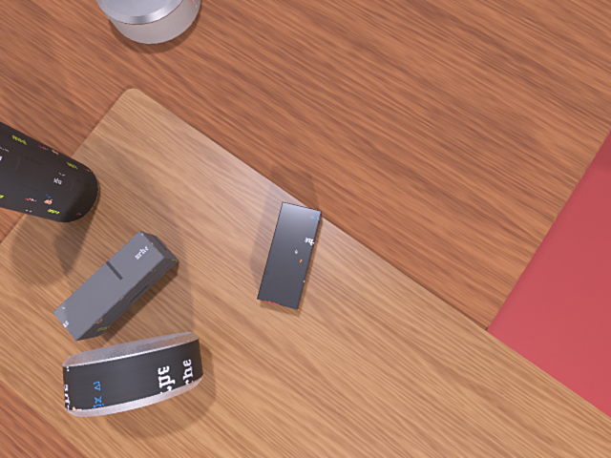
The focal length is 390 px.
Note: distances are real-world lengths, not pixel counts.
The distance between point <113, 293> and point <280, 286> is 12 cm.
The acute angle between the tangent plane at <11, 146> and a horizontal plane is 90 degrees.
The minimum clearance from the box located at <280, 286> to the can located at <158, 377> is 5 cm.
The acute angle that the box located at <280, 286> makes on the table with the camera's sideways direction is 76 degrees.
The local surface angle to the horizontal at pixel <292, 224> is 0 degrees.
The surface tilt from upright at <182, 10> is 0 degrees.
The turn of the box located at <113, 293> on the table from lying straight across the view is 44 degrees.
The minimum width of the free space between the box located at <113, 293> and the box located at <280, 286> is 7 cm.
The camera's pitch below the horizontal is 81 degrees.
